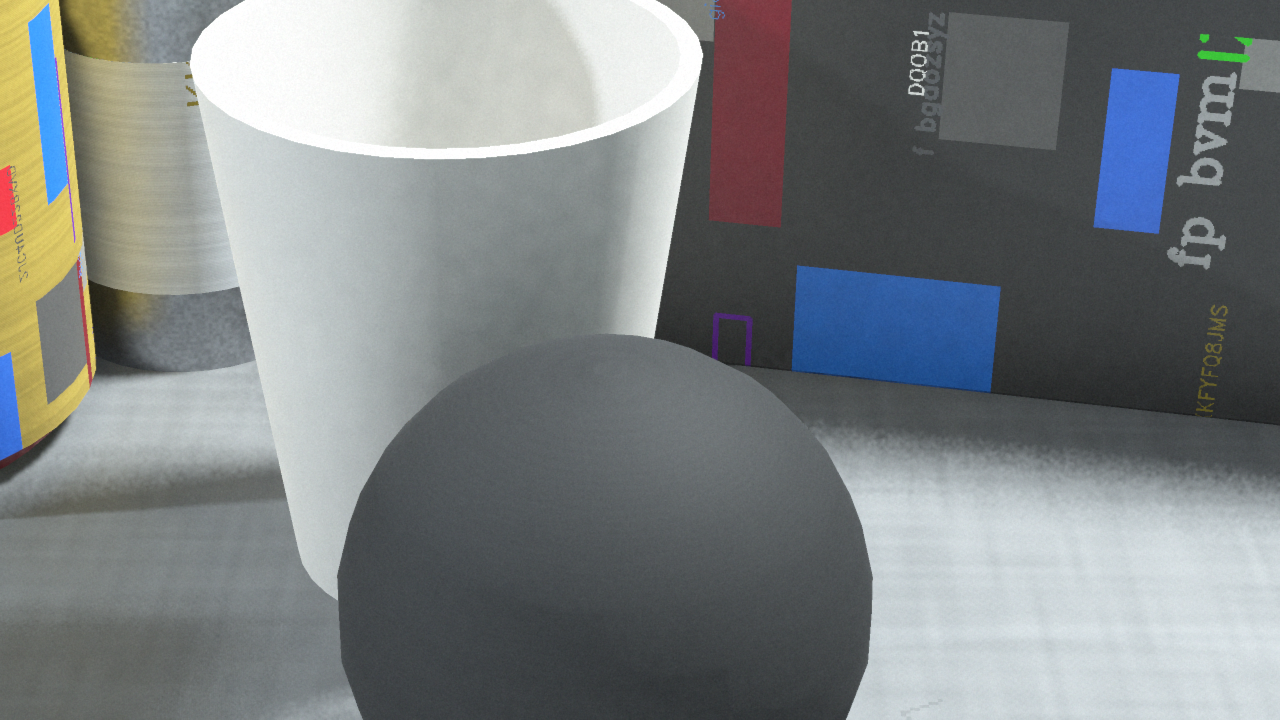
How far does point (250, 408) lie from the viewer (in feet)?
1.376

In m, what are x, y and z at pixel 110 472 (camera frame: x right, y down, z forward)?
(-0.084, 0.018, 0.401)

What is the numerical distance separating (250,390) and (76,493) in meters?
0.040

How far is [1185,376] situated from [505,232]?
0.143 metres

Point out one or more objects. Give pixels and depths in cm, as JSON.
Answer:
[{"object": "cup", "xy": [433, 229], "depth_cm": 32.4}]

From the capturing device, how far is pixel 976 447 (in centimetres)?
41.2

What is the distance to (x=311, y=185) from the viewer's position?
324mm

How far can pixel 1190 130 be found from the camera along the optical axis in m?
0.397

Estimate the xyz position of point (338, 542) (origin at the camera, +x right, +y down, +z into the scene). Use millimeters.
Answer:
(-44, 26, 363)

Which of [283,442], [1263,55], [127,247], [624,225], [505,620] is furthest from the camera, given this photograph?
[127,247]

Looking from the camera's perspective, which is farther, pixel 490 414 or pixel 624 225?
pixel 624 225

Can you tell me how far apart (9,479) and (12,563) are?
2.4 centimetres

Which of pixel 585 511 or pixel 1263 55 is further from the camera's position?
pixel 1263 55

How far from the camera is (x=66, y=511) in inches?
15.40

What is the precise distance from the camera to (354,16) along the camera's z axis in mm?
374

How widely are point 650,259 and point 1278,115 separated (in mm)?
111

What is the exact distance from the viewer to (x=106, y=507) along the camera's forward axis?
0.392m

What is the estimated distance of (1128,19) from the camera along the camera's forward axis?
390 mm
